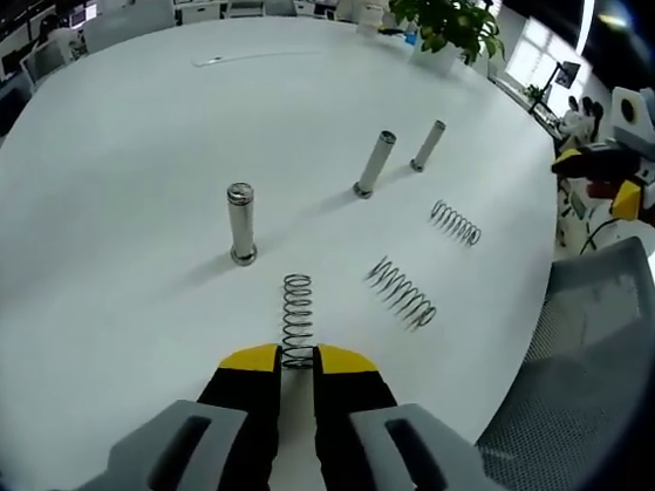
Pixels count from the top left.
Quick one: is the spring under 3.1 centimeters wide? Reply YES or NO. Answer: YES
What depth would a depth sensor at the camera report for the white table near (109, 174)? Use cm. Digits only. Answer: 17
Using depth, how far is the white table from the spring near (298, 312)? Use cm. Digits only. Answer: 20
